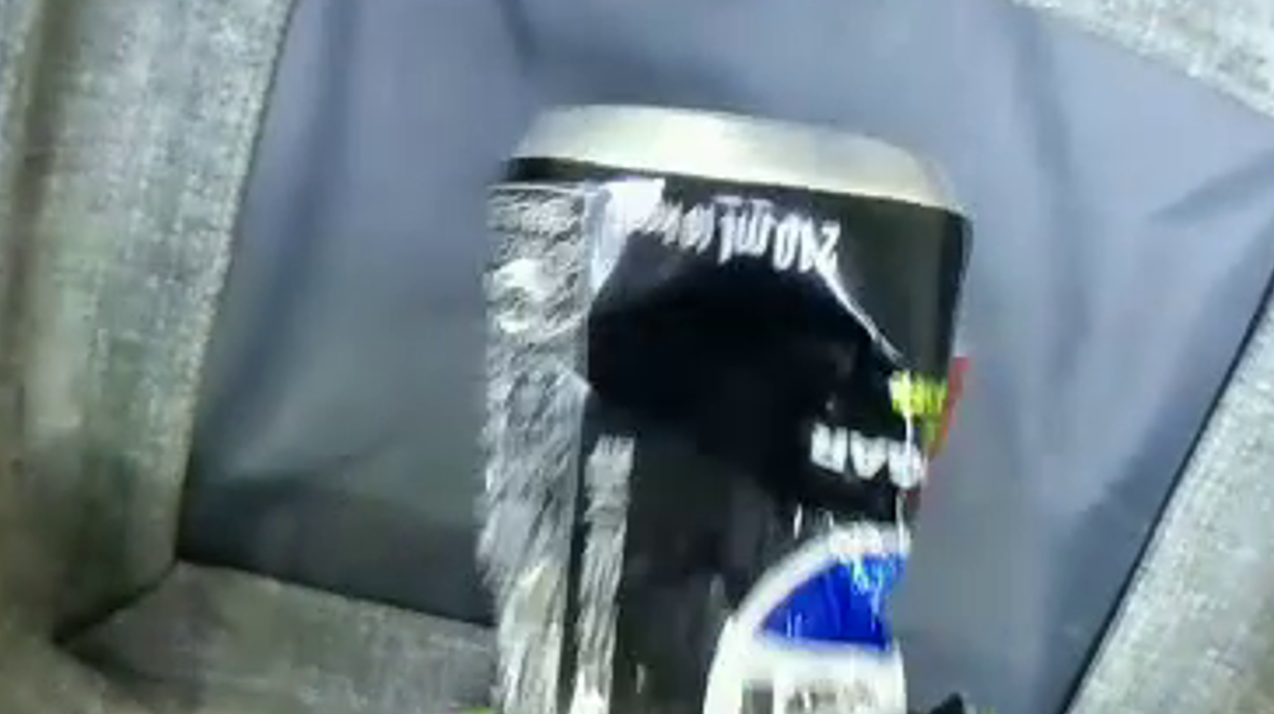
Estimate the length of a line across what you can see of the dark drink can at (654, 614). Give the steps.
True size ≈ 3.8 cm
Edges: (495, 602), (886, 632)
Size in pixels = √((886 - 495)² + (632 - 602)²) = 392 px
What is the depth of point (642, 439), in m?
0.114
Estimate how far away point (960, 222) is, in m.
0.116
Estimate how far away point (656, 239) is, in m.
0.110
